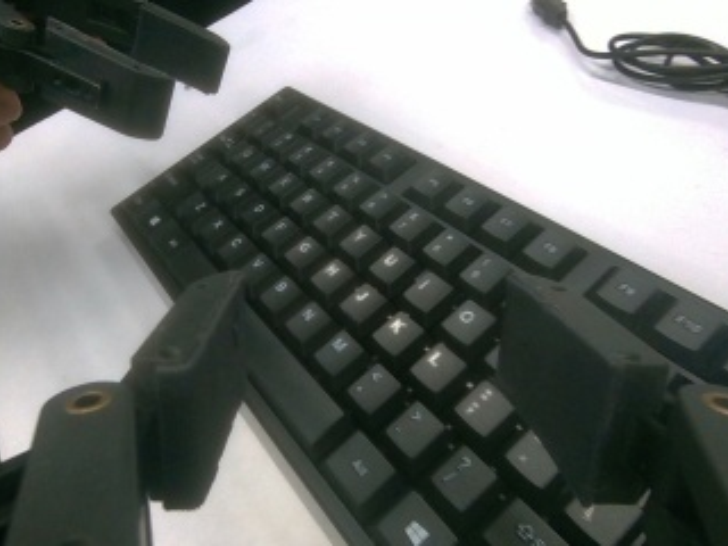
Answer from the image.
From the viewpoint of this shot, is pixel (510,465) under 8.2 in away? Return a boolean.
true
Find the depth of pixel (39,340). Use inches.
approx. 9.1 in
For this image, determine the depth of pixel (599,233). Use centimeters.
approx. 20.8 cm
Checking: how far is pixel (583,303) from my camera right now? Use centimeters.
approx. 8.7 cm
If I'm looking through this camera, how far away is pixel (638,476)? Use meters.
approx. 0.074 m
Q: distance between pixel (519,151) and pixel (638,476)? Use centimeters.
approx. 19.8 cm
